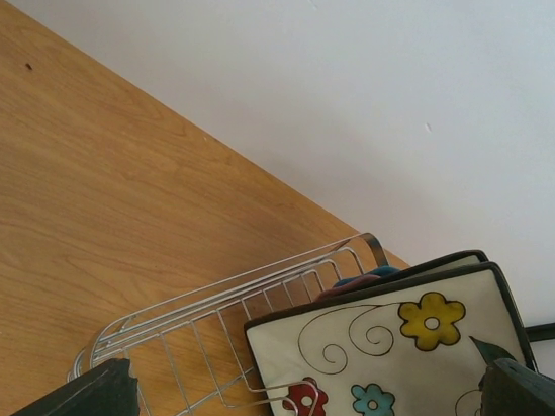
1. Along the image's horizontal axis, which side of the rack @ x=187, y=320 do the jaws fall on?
right
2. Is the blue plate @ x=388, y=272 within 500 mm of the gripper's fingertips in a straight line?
yes
